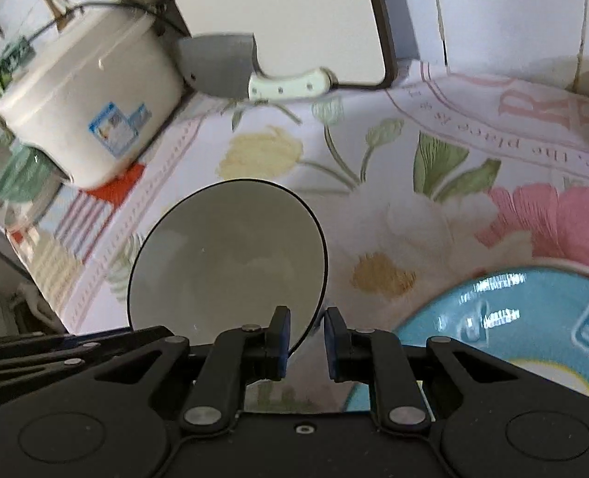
<question>Looking at this photo, what's the depth of the point at (378, 337)? Roughly is fine.</question>
<answer>10 centimeters.</answer>
<question>The point at (364, 327) and the point at (378, 337): distance? Roughly is fine.</question>
<answer>14 centimeters.</answer>
<question>For this image, is the point at (364, 327) less than 9 centimeters away from the camera?</question>
<answer>No.</answer>
<question>The point at (307, 156) to the point at (373, 179), how far? Roughly is fine.</question>
<answer>8 centimeters.</answer>
<question>Judge whether the point at (550, 73) lies more than 60 centimeters away from the camera.</question>
<answer>No.</answer>
<question>What distance separates the point at (457, 393) from the camera? Roughly is fine.</question>
<answer>6 centimeters.</answer>
